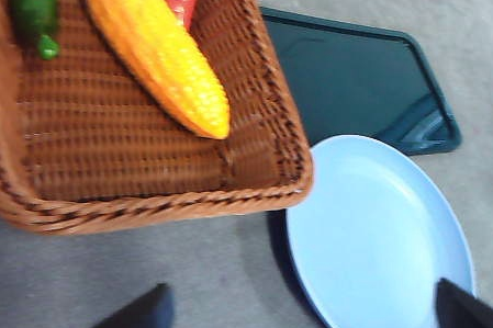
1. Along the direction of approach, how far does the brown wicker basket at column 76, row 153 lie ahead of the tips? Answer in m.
0.188 metres
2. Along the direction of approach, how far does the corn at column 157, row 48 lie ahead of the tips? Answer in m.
0.230 metres
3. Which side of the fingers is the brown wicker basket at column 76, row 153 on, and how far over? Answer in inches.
5.6 inches left
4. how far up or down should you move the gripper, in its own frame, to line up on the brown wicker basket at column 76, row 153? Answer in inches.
1.0 inches down
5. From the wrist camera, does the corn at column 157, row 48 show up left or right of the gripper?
left
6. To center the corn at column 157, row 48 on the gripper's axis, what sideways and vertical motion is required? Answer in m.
0.098 metres left and 0.034 metres up
